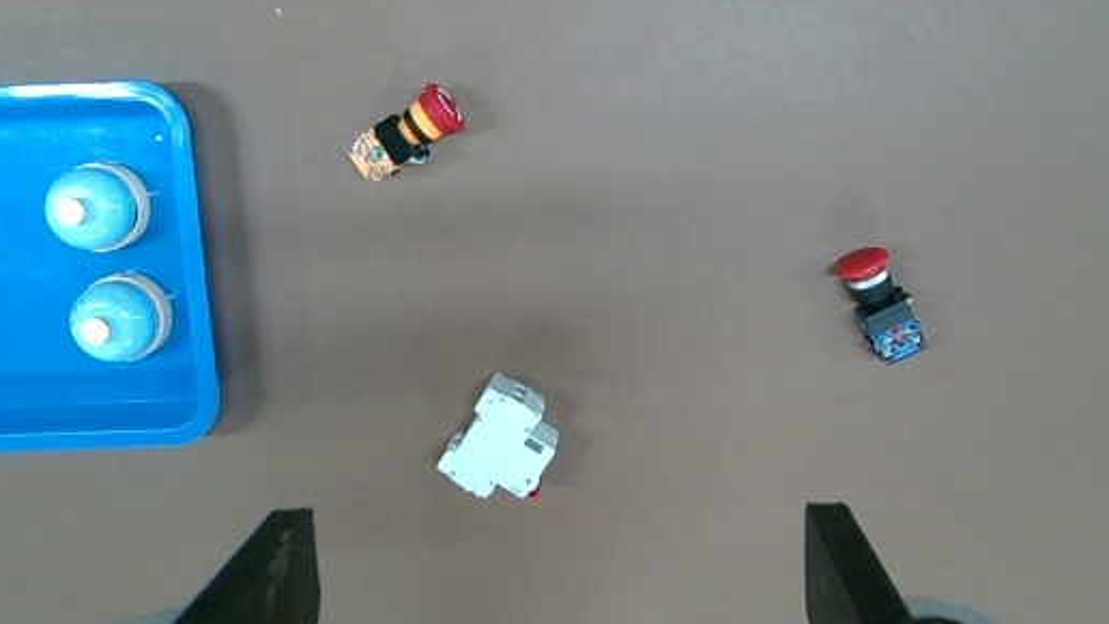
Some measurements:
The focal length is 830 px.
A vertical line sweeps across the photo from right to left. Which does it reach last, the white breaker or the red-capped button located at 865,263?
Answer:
The white breaker
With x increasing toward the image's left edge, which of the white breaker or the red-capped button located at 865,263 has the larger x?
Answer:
The white breaker
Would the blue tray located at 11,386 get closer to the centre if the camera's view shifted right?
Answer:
No
